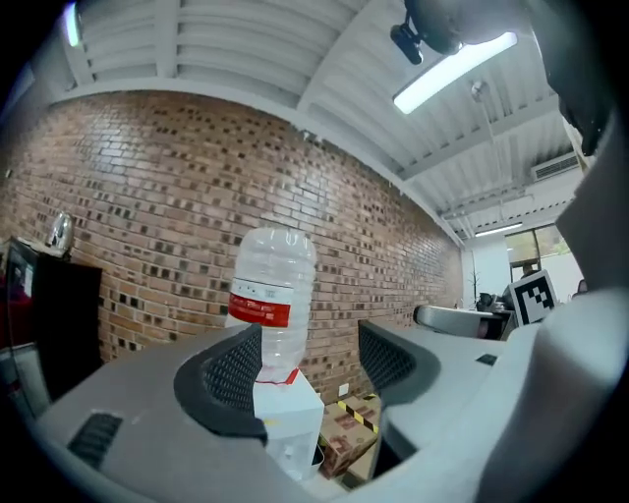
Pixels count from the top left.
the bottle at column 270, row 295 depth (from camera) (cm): 34
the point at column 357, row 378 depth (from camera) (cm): 96
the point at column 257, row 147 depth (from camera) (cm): 88
